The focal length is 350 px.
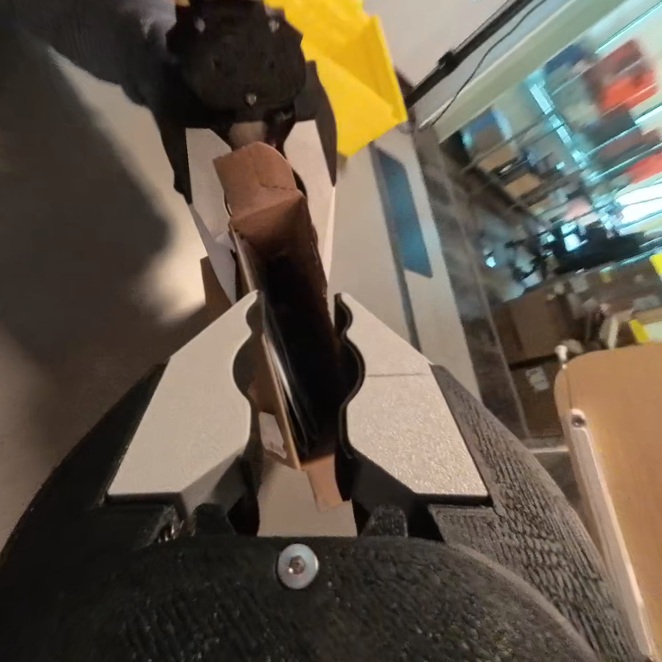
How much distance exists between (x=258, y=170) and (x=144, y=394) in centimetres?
13.1

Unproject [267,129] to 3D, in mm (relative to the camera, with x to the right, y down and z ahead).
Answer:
(-41, -126, 212)

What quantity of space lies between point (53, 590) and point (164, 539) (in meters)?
0.016

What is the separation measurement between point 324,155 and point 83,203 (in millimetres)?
195

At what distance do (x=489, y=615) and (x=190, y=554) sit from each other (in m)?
0.042

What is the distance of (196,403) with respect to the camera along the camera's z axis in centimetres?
8.0

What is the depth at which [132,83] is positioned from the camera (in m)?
0.244

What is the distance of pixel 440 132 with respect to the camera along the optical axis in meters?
3.469

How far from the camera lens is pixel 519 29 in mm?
2682

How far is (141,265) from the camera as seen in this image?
0.271m

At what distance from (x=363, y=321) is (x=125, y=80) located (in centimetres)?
28.3

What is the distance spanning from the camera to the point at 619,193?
4.778m

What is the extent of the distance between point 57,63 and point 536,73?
411.4cm

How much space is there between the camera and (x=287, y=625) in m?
0.045

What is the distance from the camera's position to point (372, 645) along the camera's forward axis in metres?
0.044

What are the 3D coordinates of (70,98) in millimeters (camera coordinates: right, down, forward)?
(-221, -197, 270)

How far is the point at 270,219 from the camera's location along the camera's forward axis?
0.191 meters

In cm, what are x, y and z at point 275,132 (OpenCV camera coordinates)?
(-3.7, -12.6, 21.5)
